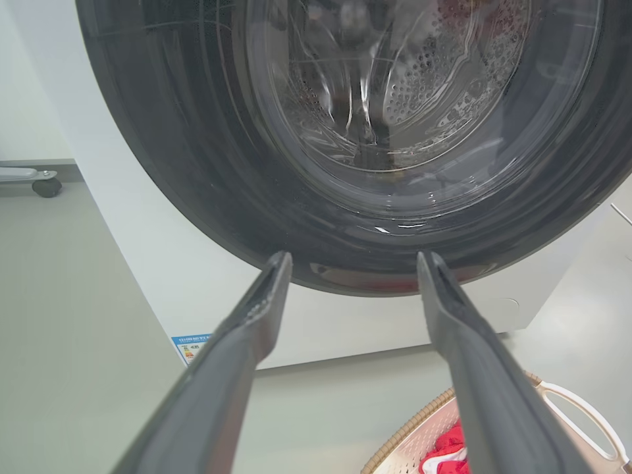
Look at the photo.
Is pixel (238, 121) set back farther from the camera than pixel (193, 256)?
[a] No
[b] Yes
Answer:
[a] No
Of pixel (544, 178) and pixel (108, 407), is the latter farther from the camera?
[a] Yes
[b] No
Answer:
[a] Yes
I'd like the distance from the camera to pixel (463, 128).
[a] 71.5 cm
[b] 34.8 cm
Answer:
[b] 34.8 cm
